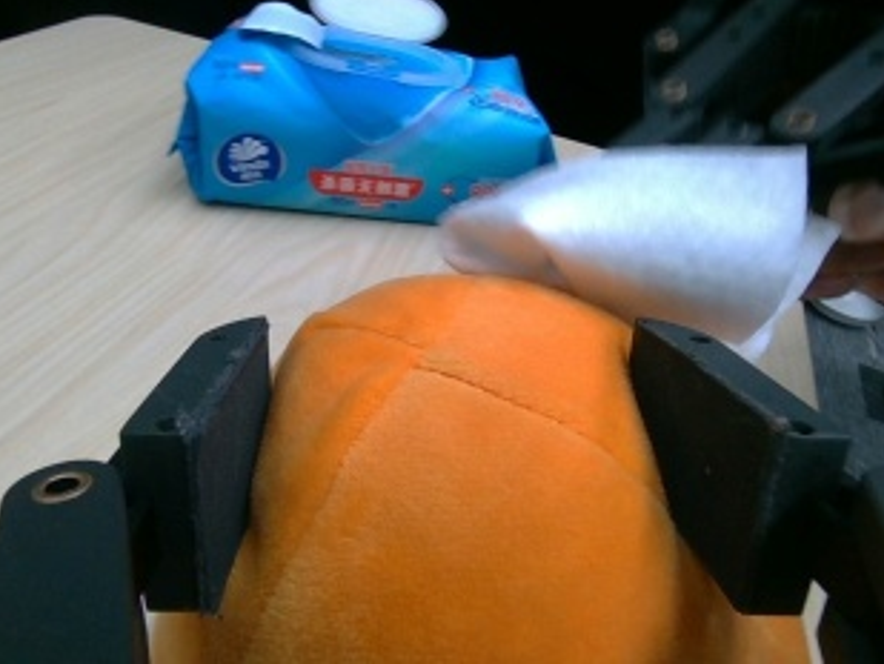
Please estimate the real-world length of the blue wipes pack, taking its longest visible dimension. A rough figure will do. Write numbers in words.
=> Eighteen centimetres
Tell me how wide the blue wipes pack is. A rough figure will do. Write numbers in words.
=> Ten centimetres
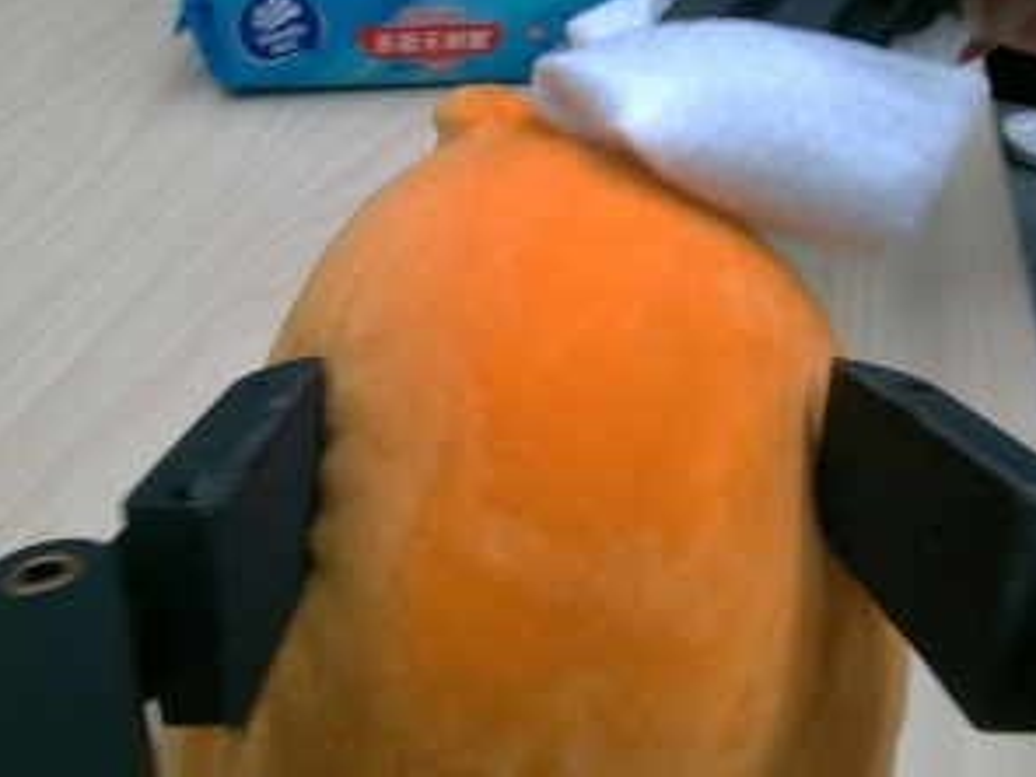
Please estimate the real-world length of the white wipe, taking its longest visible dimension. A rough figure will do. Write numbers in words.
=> Six centimetres
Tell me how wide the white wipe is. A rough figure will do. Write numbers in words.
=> Three centimetres
